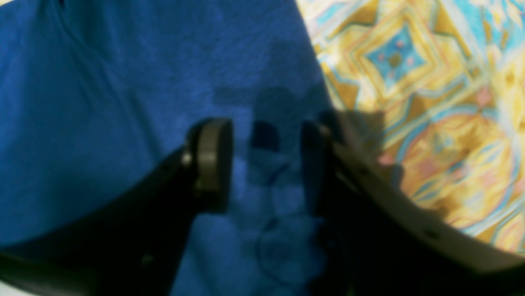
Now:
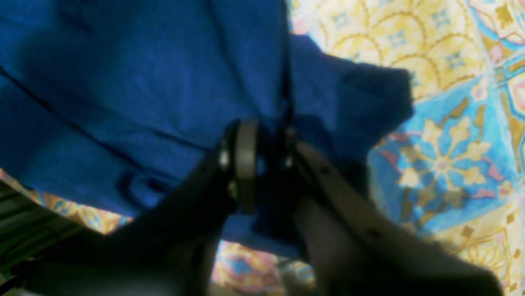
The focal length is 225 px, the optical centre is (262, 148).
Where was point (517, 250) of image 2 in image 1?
out of view
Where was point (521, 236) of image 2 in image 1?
out of view
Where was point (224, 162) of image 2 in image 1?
on the gripper
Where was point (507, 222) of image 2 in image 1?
out of view
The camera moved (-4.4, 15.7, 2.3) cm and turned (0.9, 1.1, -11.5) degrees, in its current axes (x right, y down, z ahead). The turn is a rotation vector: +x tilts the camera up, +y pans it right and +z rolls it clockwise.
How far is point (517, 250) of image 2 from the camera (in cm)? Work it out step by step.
Match in image 1: out of view, so can't triangulate
Estimated depth ≈ 16.1 cm
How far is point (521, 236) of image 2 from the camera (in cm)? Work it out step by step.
Match in image 1: out of view, so can't triangulate
Estimated depth ≈ 16.0 cm
